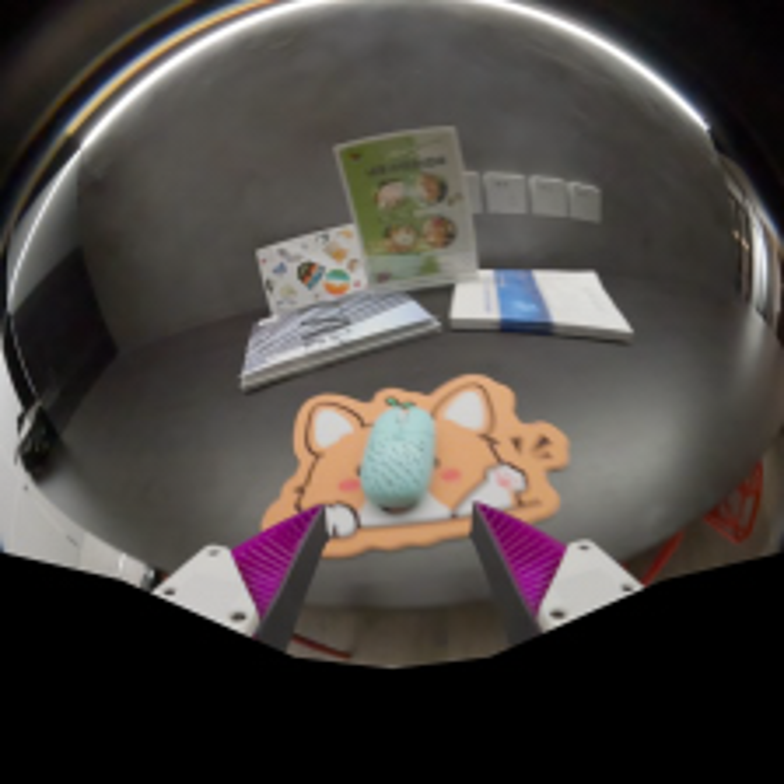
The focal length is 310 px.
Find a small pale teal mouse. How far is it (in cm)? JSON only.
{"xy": [397, 470], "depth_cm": 22.6}
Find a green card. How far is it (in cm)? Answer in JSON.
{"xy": [407, 194], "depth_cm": 45.7}
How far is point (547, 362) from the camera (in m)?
0.365
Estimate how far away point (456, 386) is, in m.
0.346
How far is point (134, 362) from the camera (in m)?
0.617
